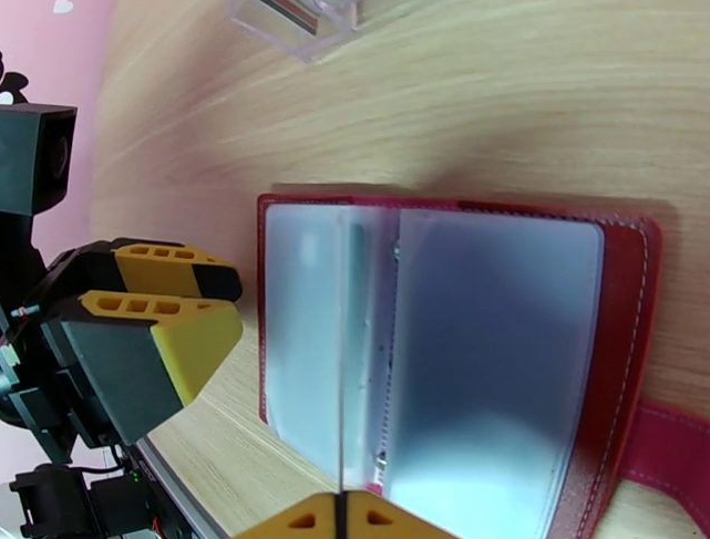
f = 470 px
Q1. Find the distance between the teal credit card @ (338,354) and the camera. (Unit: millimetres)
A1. 154 mm

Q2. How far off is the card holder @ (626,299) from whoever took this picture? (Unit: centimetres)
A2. 8.7 cm

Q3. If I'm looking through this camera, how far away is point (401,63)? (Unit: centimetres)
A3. 14.1 cm

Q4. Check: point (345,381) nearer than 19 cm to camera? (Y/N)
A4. Y

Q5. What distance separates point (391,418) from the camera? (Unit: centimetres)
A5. 14.0 cm

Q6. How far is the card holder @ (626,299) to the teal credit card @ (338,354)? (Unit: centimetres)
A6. 9.5 cm

